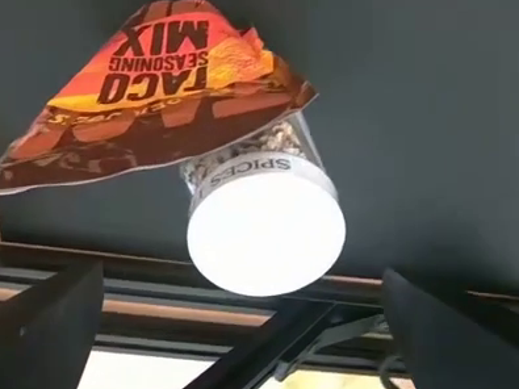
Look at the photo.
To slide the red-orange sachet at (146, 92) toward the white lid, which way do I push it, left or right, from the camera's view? right
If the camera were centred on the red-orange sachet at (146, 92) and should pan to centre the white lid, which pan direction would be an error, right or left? left
